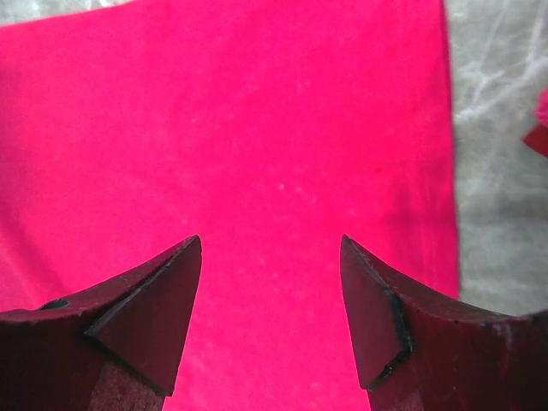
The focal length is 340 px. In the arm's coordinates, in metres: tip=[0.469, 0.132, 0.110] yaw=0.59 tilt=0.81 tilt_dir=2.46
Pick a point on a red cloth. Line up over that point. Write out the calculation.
Red cloth: at (265, 128)
Where the gripper would land: (314, 216)
Gap right in the image ≈ -0.035 m
Gap up in the image ≈ 0.062 m
Image right, in the arm's axes = (cos(yaw), sin(yaw)) = (cos(0.59), sin(0.59)) = (0.831, 0.556)
Image up, in the arm's axes = (-sin(yaw), cos(yaw)) = (-0.556, 0.831)
Move = gap right × image right + gap up × image up = -0.035 × (0.831, 0.556) + 0.062 × (-0.556, 0.831) = (-0.064, 0.032) m
Target = tip + move = (0.469, 0.132) + (-0.064, 0.032) = (0.405, 0.164) m
Distance to move = √((-0.064)² + 0.032²) = 0.072 m
Lined up to begin with (within 0.02 m)? 0.072 ≥ 0.02, so no
